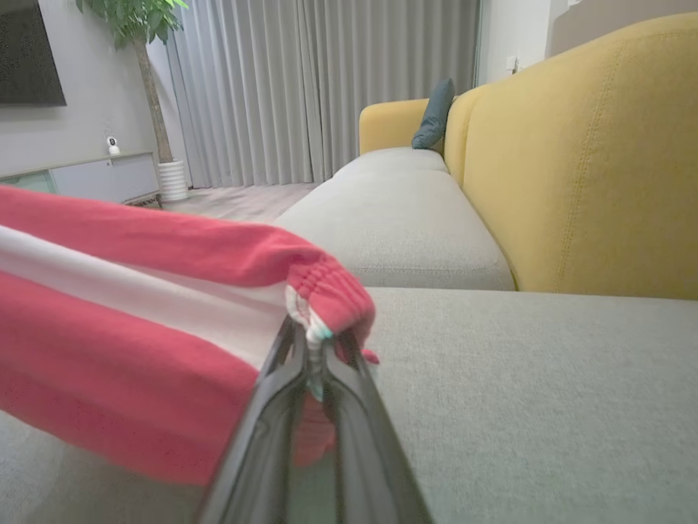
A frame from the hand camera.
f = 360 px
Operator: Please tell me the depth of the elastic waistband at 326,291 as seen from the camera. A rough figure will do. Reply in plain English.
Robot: The depth is 9 centimetres.
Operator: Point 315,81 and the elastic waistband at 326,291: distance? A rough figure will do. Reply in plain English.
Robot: ~397 centimetres
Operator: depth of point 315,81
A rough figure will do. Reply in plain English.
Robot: 363 centimetres.
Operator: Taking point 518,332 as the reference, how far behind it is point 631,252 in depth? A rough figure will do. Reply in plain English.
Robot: That's about 17 centimetres.
